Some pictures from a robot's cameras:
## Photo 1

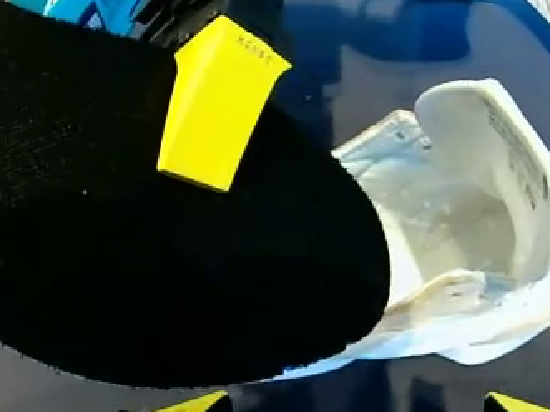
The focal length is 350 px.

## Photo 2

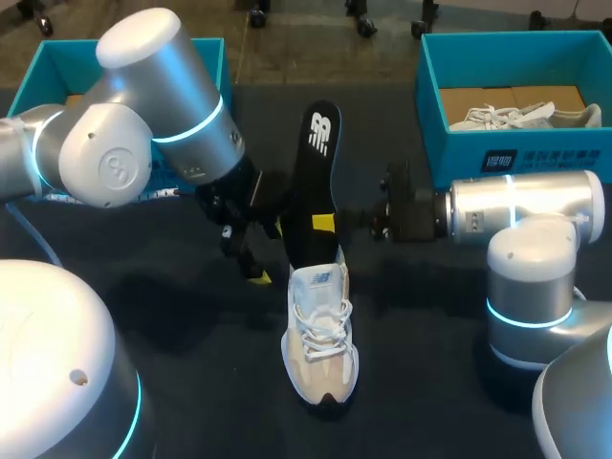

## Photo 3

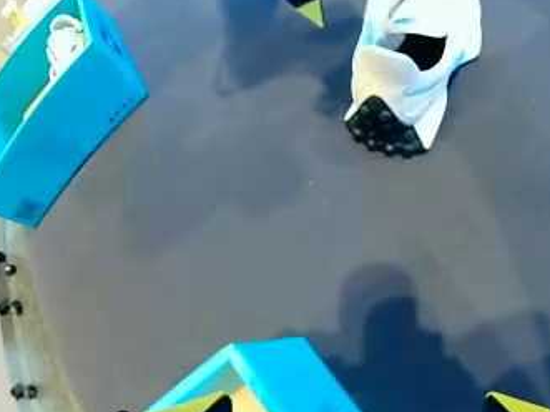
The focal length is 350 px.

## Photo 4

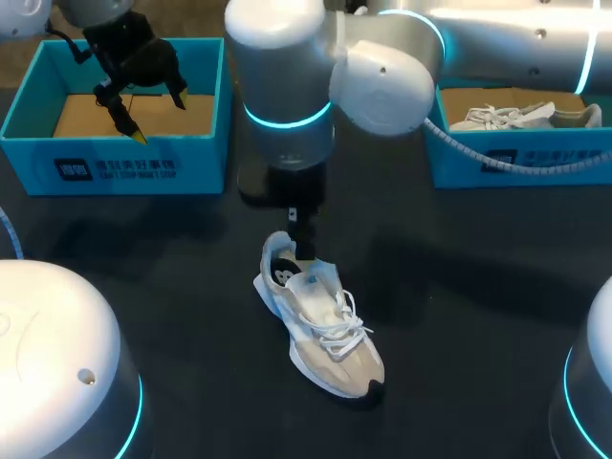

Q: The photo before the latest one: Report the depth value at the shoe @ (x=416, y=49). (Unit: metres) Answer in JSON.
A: {"answer_m": 0.311}
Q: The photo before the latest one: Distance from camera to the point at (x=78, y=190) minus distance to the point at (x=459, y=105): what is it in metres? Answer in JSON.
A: {"answer_m": 0.158}
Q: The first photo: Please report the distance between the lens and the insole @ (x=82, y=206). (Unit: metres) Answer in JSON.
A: {"answer_m": 0.063}
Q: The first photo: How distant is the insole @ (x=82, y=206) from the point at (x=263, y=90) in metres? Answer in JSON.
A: {"answer_m": 0.050}
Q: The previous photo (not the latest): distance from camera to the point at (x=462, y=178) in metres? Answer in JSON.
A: {"answer_m": 0.311}
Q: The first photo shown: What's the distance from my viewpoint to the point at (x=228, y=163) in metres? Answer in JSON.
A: {"answer_m": 0.086}
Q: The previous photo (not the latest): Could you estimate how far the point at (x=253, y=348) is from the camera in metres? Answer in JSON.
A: {"answer_m": 0.207}
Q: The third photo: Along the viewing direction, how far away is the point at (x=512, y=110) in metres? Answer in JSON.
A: {"answer_m": 0.315}
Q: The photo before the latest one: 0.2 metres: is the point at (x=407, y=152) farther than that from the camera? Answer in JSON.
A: {"answer": true}
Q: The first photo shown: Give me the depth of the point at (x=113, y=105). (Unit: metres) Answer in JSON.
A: {"answer_m": 0.071}
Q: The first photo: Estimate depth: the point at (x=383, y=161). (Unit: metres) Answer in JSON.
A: {"answer_m": 0.157}
